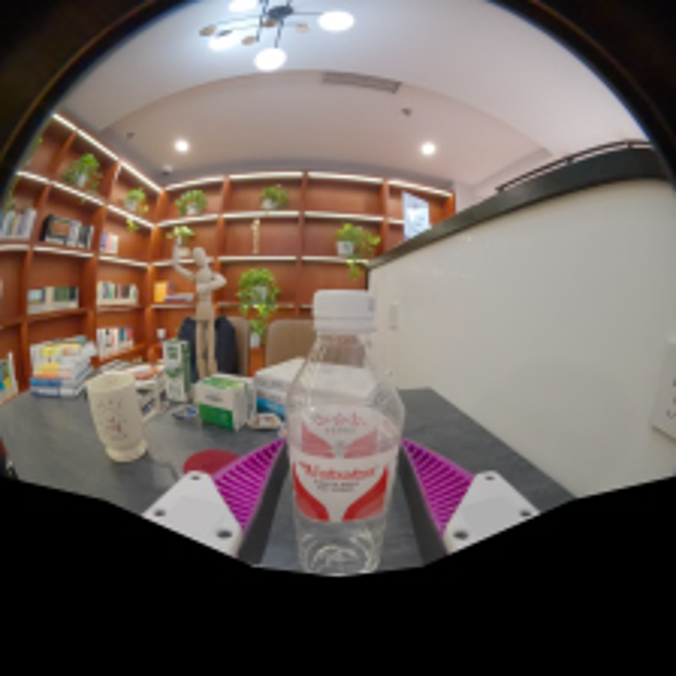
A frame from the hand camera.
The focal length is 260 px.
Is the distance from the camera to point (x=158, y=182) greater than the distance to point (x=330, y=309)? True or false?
True.
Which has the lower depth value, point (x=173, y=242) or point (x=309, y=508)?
Point (x=309, y=508).
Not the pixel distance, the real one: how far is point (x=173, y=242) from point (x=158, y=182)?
2.4 ft.
